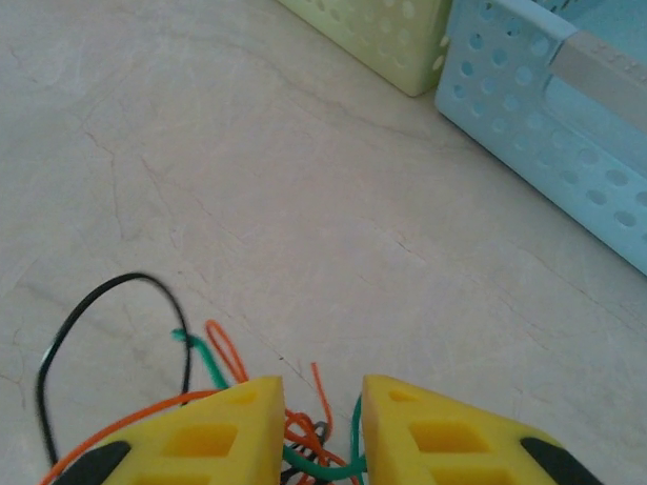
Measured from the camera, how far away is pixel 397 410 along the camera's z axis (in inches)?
2.85

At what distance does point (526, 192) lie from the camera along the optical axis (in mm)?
225

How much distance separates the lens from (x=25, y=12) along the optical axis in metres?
0.305

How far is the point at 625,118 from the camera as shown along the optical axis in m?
0.150

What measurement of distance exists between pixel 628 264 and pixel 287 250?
16.7cm

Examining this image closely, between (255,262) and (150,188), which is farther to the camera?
(150,188)

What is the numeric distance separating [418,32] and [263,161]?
0.353 ft

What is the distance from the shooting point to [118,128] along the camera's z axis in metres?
0.246

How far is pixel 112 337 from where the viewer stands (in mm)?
182

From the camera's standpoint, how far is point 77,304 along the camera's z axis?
0.620 ft

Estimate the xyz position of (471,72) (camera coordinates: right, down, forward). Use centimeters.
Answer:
(7.5, -8.6, 20.9)

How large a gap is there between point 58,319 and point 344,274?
0.438 feet

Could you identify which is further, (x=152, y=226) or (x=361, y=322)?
(x=152, y=226)

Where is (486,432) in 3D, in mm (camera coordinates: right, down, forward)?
(26, 30, 65)

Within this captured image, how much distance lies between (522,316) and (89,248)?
21.0cm

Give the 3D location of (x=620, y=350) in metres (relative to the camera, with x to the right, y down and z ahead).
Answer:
(0.130, 0.047, 0.182)

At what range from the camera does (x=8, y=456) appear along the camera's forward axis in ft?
0.515

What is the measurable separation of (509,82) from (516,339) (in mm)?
118

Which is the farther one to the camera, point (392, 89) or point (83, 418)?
point (392, 89)

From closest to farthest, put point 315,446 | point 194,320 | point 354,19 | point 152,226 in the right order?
point 315,446 < point 194,320 < point 152,226 < point 354,19

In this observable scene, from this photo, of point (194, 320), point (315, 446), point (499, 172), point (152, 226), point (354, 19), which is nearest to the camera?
point (315, 446)

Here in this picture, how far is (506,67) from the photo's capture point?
188 millimetres

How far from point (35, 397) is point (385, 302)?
0.507 ft
